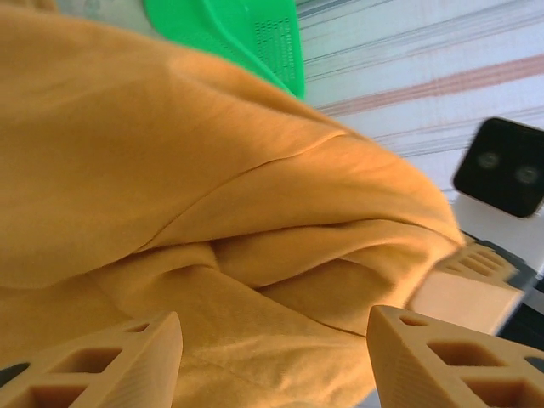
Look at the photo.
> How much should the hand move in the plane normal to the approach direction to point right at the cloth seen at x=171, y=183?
Left: 3.3 cm, then up: 3.0 cm
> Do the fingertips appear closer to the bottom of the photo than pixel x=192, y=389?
No
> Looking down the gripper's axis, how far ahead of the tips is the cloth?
3.1 cm
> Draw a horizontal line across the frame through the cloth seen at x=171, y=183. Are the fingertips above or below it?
Below
